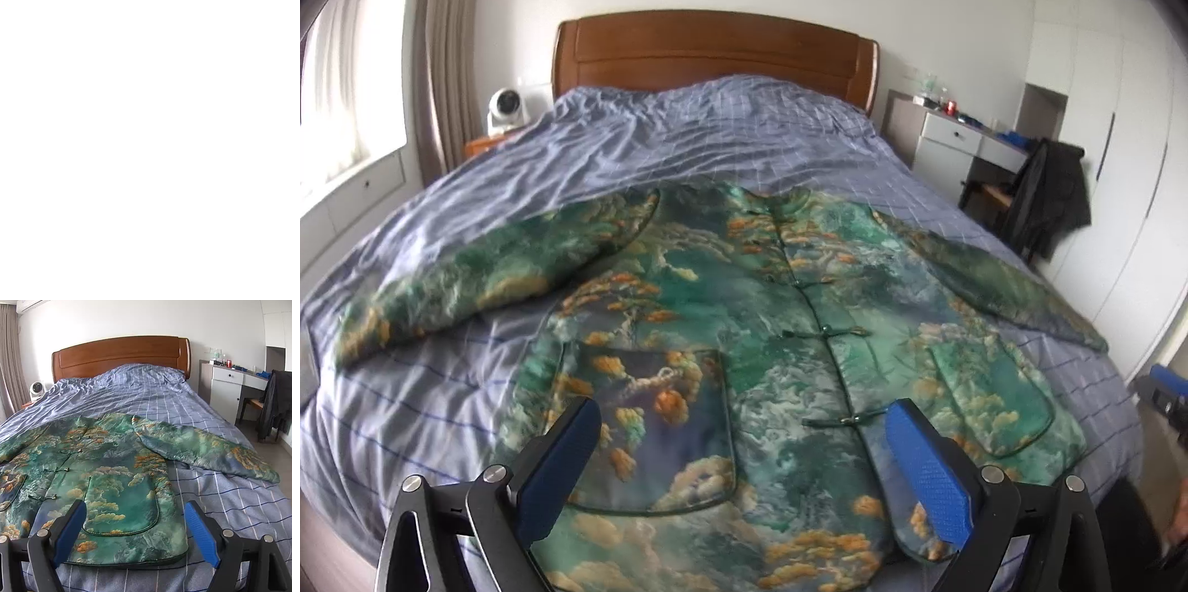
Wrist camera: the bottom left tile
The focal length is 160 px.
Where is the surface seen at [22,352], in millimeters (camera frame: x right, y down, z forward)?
(-1963, -1603, 1561)

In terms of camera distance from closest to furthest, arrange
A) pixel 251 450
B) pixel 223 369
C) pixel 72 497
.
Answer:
pixel 72 497
pixel 251 450
pixel 223 369

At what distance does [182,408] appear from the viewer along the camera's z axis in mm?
783

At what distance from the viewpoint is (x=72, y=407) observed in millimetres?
902

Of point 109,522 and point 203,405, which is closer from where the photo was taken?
point 109,522

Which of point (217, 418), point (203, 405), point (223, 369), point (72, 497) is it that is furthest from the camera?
point (223, 369)

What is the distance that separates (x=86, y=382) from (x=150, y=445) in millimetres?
1508

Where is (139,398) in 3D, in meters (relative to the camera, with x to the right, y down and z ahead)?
(-0.041, -0.310, 0.976)

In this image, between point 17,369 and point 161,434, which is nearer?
point 161,434

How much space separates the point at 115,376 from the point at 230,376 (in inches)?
50.15

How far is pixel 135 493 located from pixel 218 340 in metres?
2.29

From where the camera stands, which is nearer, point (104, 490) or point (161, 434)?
point (104, 490)

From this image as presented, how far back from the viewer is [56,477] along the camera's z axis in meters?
0.32

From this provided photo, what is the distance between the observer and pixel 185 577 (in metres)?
0.17

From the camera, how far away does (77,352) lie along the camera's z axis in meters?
1.61

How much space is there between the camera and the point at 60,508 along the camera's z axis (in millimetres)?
247

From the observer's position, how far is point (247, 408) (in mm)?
1930

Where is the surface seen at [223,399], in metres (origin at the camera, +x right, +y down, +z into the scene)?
(0.921, -0.563, 1.608)

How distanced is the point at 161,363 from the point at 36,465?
1.79m

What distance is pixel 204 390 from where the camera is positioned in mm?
1770

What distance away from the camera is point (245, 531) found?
0.21 meters

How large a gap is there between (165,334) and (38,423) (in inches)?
70.96

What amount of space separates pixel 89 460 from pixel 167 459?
0.698 feet
